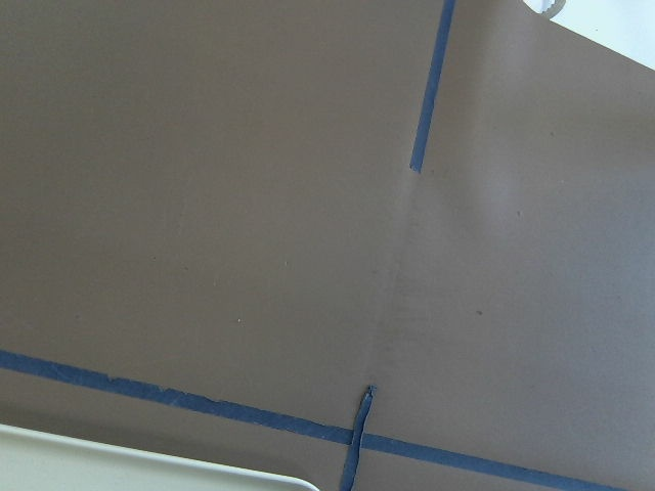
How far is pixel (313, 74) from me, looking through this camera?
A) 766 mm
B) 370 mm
B)
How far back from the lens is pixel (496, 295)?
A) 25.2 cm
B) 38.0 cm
B)
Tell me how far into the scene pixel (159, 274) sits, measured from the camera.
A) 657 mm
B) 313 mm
B)
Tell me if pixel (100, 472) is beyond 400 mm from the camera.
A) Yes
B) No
B)
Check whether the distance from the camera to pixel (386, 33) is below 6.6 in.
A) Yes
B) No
B)
